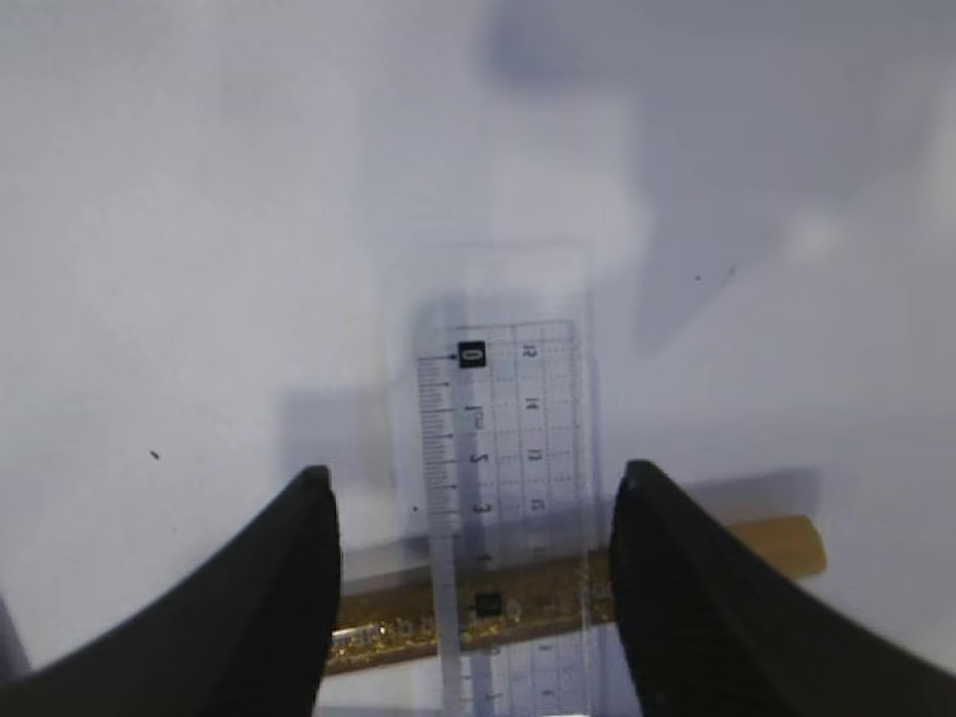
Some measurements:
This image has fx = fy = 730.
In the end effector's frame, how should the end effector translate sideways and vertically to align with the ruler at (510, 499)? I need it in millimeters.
8 mm right; 24 mm down
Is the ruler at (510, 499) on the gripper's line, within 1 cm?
no
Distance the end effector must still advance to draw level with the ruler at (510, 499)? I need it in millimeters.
27 mm
